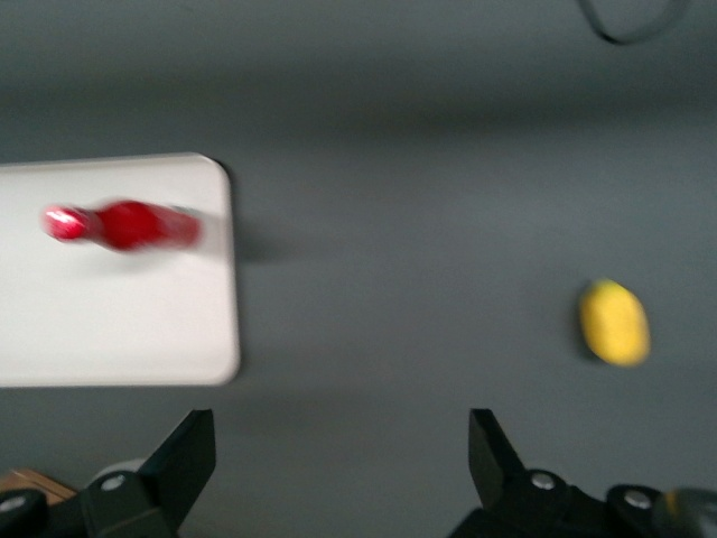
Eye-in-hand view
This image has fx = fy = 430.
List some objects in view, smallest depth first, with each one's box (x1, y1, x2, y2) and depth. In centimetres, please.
red bottle: [43, 200, 201, 251], 33.4 cm
yellow lemon: [579, 280, 651, 367], 43.6 cm
white tray: [0, 154, 240, 387], 51.4 cm

